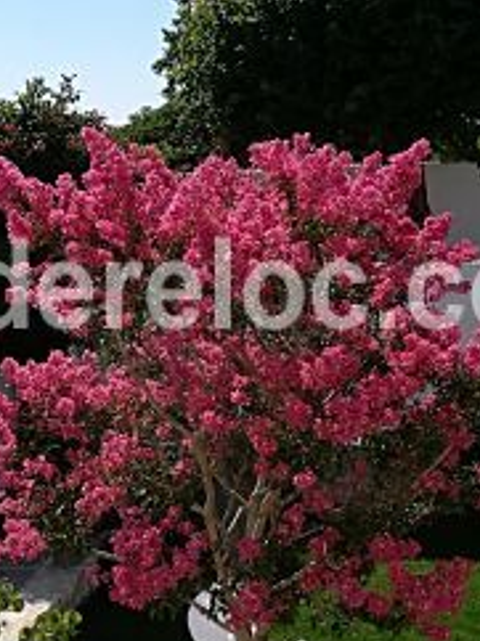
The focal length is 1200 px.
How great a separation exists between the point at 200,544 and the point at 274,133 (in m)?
7.67

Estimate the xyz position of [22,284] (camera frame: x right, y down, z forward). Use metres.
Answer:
(-0.75, -0.12, 4.12)

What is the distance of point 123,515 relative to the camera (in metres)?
3.69

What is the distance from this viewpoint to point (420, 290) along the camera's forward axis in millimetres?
3631

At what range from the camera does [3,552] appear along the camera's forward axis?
154 inches

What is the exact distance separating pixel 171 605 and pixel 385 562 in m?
0.72

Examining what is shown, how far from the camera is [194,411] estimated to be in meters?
3.46

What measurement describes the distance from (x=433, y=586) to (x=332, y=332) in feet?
2.82

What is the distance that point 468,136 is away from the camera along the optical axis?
36.7 feet

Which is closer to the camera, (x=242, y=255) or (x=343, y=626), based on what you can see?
(x=242, y=255)

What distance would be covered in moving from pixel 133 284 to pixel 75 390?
0.40 metres

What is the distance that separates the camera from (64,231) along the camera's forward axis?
3.48 metres

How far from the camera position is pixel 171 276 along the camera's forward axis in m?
3.53

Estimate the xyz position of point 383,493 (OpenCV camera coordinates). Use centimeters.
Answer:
(43, 53, 366)

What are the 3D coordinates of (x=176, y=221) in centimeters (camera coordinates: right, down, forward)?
(-18, -28, 335)

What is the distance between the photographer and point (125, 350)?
145 inches

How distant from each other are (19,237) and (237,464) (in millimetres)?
977

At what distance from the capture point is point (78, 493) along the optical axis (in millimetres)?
3954

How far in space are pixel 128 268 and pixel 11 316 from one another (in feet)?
11.6
